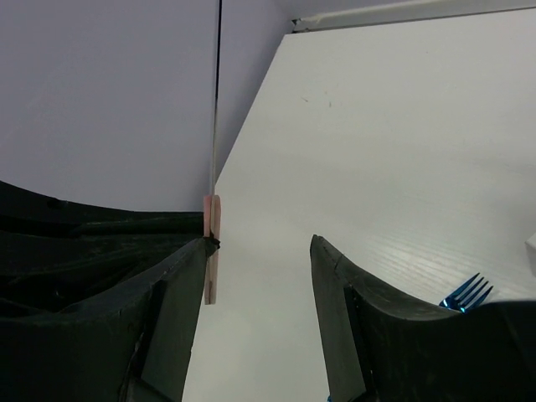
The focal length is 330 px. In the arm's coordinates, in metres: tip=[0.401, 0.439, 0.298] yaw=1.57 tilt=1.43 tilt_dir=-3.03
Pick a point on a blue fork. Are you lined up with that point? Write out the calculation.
Blue fork: at (461, 299)
Where the gripper would land if lowered vertically: (432, 322)
Error right in the image ≈ 0.032 m
Error up in the image ≈ 0.018 m
Image right, in the arm's axes = (cos(yaw), sin(yaw)) = (cos(1.57), sin(1.57)) = (0.001, 1.000)
Image up, in the arm's axes = (-sin(yaw), cos(yaw)) = (-1.000, 0.001)
Move = error right * image right + error up * image up = 0.032 * (0.001, 1.000) + 0.018 * (-1.000, 0.001) = (-0.018, 0.032) m
New position = tip + move = (0.401, 0.439) + (-0.018, 0.032) = (0.383, 0.471) m
Distance to move = sqrt((-0.018)^2 + 0.032^2) = 0.037 m
Lined up (within 0.02 m)? 0.037 >= 0.02, so no
